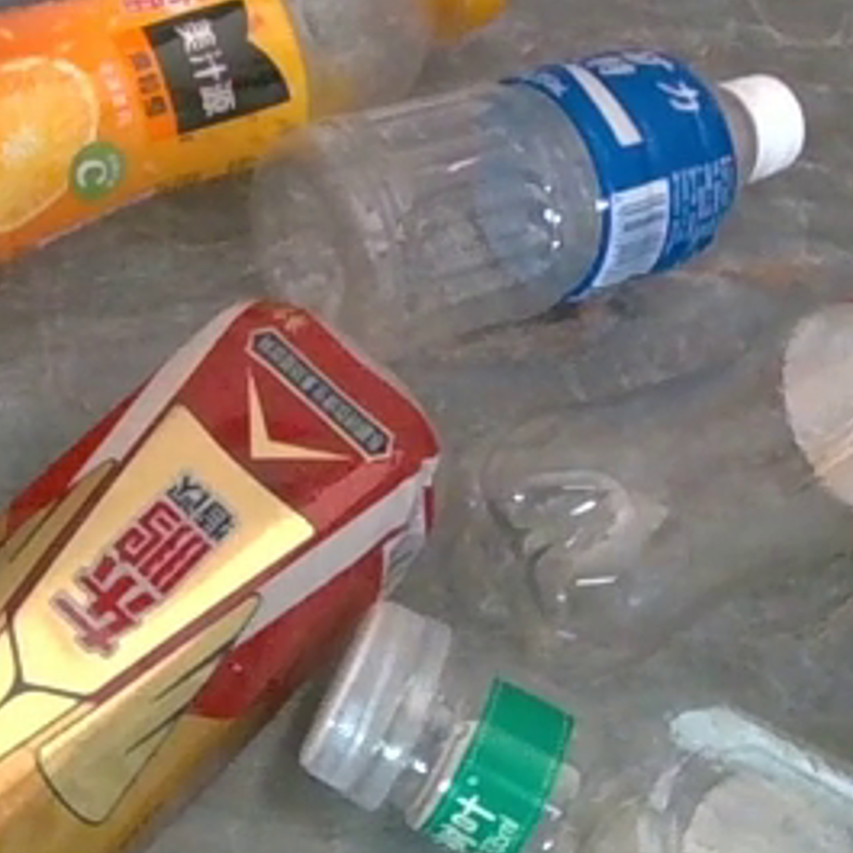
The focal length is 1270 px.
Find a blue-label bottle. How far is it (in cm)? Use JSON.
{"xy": [568, 194], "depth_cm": 31.3}
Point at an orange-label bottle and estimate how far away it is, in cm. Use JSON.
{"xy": [69, 114], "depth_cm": 29.9}
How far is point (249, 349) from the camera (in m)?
0.266
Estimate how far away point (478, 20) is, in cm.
37.5
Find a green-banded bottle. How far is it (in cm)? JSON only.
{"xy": [461, 767], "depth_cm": 25.0}
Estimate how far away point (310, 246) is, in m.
0.315
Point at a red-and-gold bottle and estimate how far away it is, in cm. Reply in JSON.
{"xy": [101, 677], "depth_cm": 22.5}
